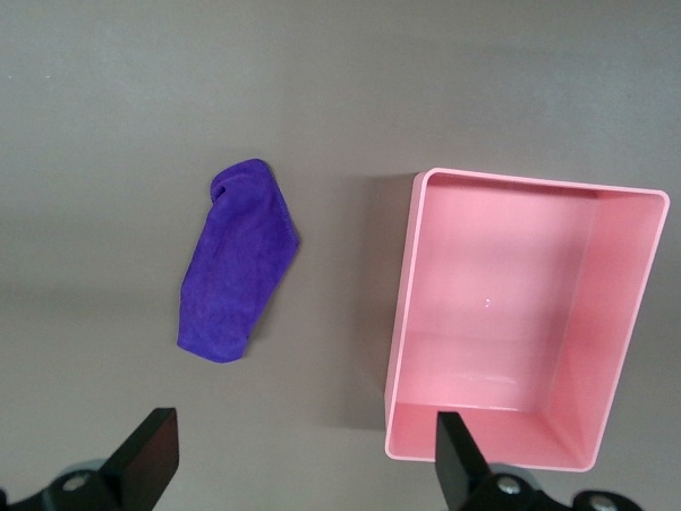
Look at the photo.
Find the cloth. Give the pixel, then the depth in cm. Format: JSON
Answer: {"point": [237, 262], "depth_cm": 51}
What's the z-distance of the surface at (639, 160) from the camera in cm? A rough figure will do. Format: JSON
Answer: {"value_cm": 50}
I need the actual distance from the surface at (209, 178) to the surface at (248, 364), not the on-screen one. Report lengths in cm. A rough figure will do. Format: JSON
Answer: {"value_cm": 24}
